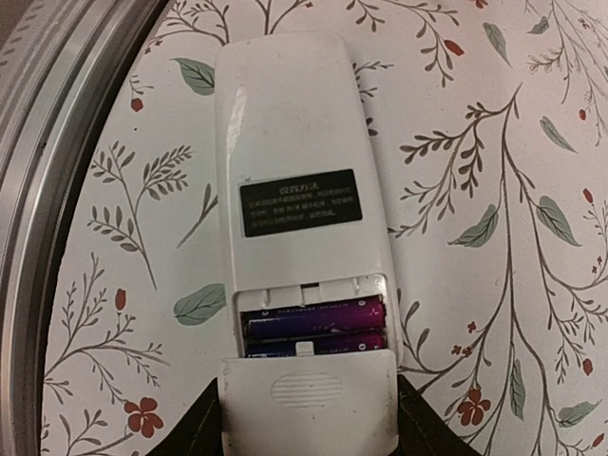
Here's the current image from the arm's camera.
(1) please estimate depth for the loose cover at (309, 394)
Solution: ~7.9 centimeters
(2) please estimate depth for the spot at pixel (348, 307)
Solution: ~9.7 centimeters
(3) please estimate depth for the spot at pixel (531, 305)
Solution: ~11.0 centimeters
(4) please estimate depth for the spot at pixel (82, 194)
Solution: ~12.2 centimeters
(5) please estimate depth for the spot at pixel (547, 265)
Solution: ~11.3 centimeters
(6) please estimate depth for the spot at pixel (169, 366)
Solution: ~10.8 centimeters
